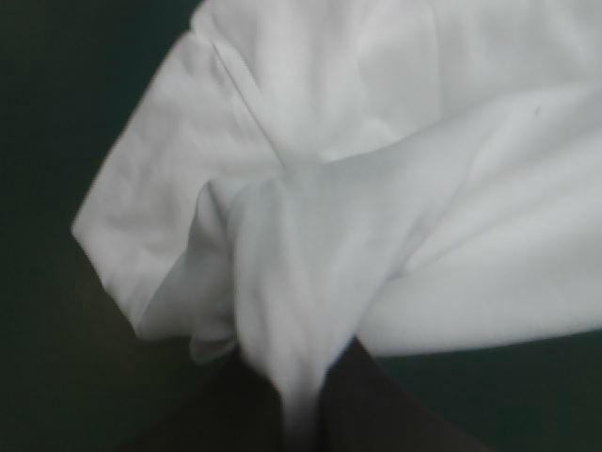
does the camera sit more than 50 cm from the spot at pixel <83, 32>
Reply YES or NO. NO.
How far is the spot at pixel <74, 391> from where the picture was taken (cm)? 24.1 cm.
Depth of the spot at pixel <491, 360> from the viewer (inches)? 9.6 in.
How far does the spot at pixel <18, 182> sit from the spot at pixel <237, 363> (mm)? 199 mm.
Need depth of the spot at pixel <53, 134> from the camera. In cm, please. 22.8 cm.
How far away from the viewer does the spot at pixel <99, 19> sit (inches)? 8.8 in.
